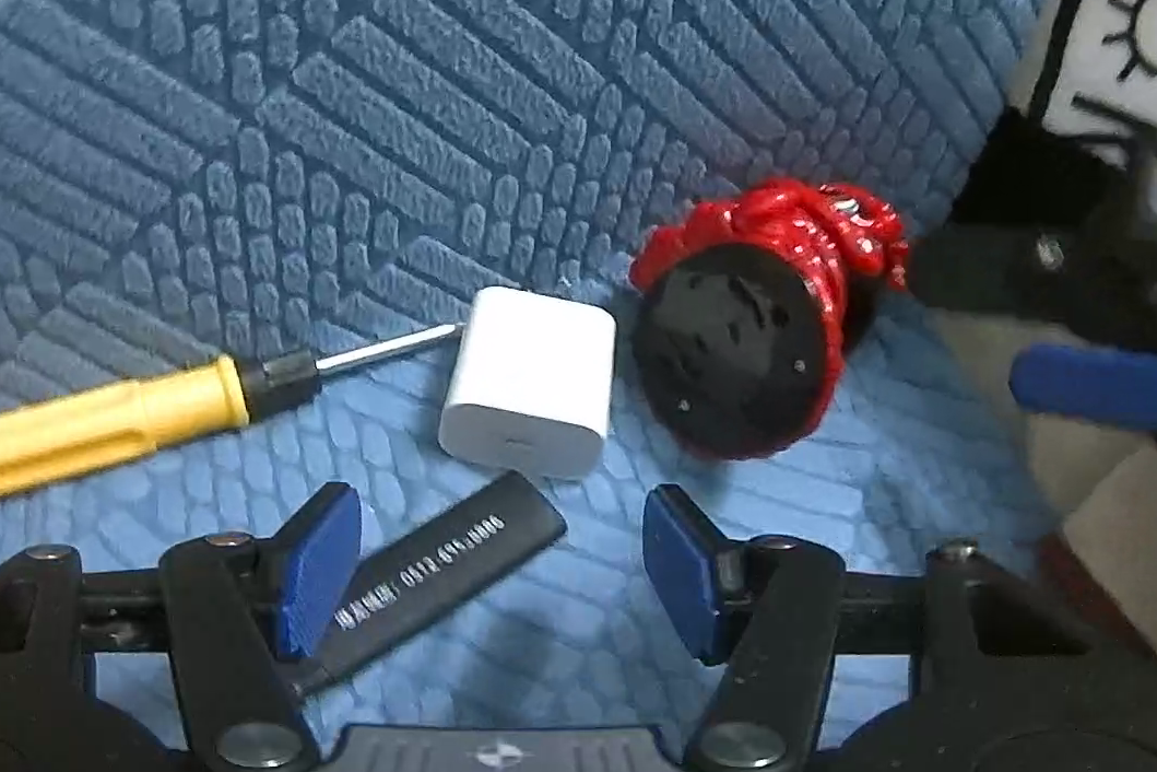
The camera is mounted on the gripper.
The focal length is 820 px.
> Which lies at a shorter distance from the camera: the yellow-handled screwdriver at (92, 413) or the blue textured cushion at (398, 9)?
The blue textured cushion.
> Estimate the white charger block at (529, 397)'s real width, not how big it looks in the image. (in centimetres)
4.1 centimetres.
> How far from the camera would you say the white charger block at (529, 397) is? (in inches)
8.0 inches.
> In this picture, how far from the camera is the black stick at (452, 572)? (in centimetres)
18.8 centimetres.
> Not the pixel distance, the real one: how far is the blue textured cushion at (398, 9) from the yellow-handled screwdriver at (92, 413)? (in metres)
0.125 metres.
